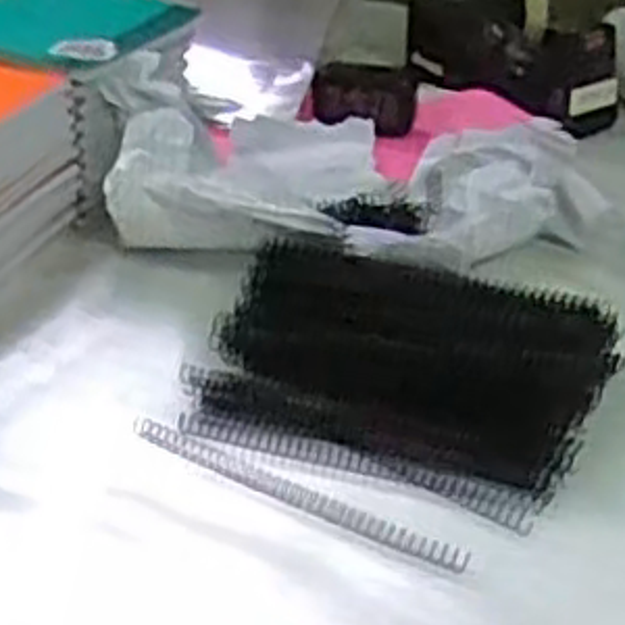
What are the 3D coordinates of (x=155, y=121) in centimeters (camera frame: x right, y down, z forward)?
(-11.0, -13.2, 88.2)

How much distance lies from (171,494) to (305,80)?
1.724ft

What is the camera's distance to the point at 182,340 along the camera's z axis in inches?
31.23

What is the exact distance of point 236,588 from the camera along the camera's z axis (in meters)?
0.609

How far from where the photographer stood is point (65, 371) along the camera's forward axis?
2.644 feet

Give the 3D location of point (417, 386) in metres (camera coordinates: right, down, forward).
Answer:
(0.063, 0.044, 0.727)

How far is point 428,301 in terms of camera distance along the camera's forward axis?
30.20 inches

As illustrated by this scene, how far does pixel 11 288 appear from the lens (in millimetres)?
863

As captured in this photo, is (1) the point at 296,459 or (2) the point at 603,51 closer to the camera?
(1) the point at 296,459

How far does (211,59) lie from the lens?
1155 millimetres

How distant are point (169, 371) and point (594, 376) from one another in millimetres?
260

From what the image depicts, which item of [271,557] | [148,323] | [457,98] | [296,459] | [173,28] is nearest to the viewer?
[271,557]

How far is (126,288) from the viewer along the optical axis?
890mm

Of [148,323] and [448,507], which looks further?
[148,323]

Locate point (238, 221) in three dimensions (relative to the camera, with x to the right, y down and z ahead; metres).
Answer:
(-0.048, -0.059, 0.814)

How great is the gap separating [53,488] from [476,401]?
248 mm

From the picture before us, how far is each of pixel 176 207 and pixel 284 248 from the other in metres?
0.076

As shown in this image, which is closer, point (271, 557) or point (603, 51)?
point (271, 557)

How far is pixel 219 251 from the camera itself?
883 millimetres

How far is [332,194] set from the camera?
985 millimetres

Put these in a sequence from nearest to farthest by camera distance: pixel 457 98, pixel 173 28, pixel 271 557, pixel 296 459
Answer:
pixel 271 557
pixel 296 459
pixel 173 28
pixel 457 98

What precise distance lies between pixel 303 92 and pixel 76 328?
368mm

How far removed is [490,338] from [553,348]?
3.8 centimetres
